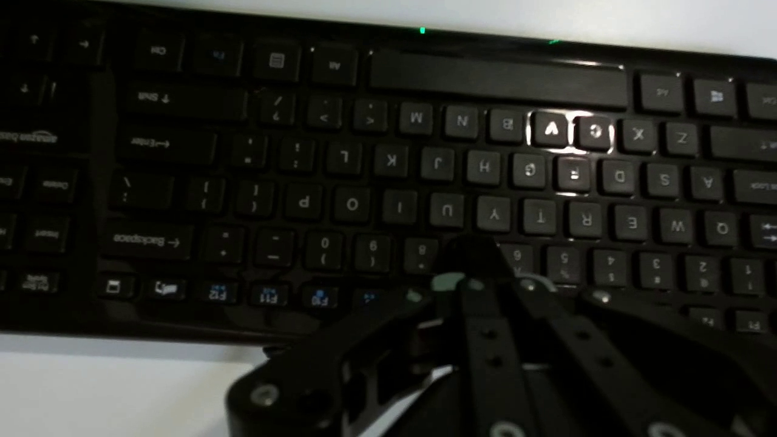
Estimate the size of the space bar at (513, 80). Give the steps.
True size ≈ 10.9 cm
Edge pixels: (371, 69), (625, 90)
Size in the image = sqrt((625 - 371)^2 + (90 - 69)^2) = 255 px
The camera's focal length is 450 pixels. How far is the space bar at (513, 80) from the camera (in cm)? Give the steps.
Distance from the camera = focal length * true size / size in the image = 450 * 10.9 / 255 = 19.2 cm
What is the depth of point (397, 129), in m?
0.183
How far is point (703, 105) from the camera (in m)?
0.192
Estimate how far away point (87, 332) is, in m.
0.167
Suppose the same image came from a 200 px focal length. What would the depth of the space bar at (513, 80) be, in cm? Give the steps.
Distance from the camera = focal length * true size / size in the image = 200 * 10.9 / 255 = 8.5 cm
